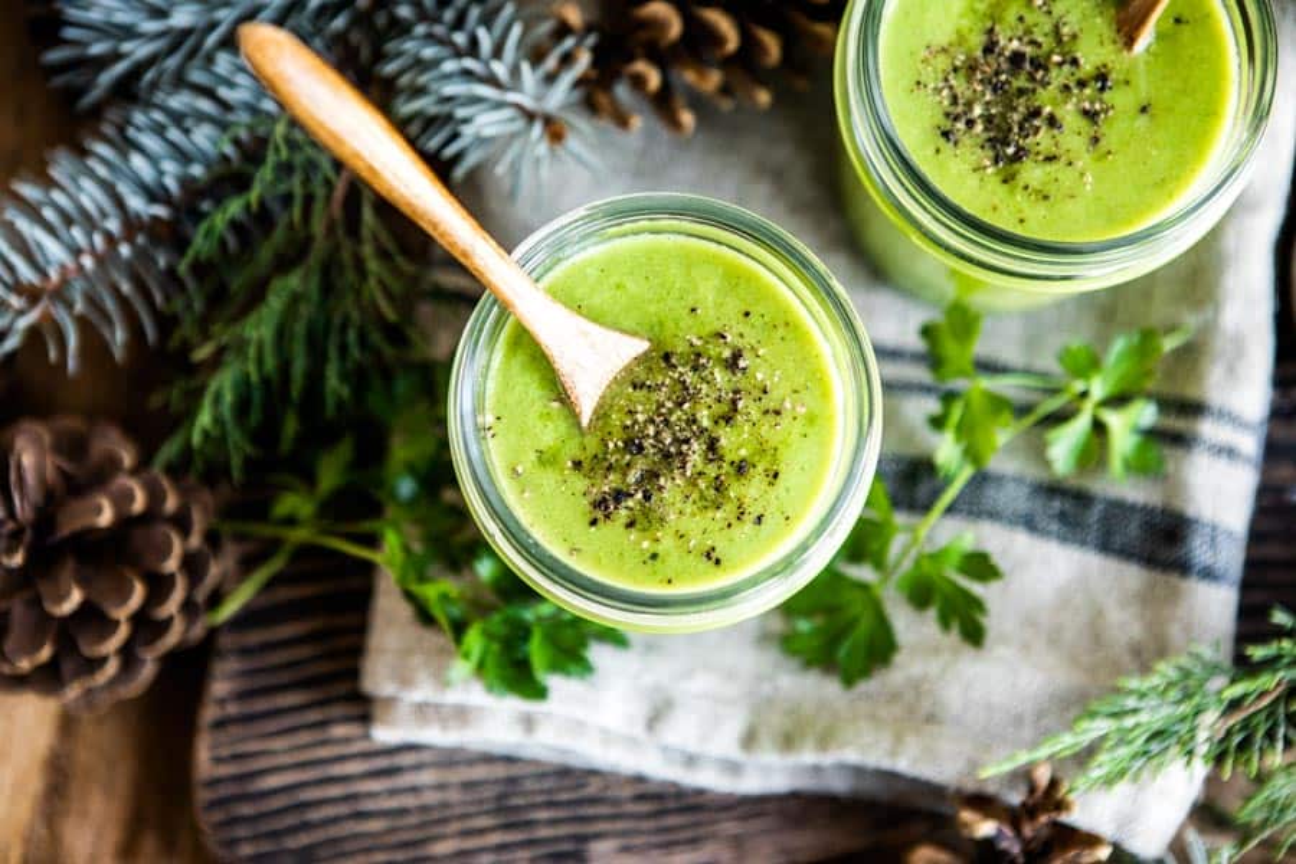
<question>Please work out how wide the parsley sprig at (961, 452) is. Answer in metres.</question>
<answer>0.054</answer>
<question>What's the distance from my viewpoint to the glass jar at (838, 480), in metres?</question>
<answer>0.390</answer>
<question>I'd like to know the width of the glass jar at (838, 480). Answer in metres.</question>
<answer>0.086</answer>
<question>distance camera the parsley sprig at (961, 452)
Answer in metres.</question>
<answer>0.434</answer>
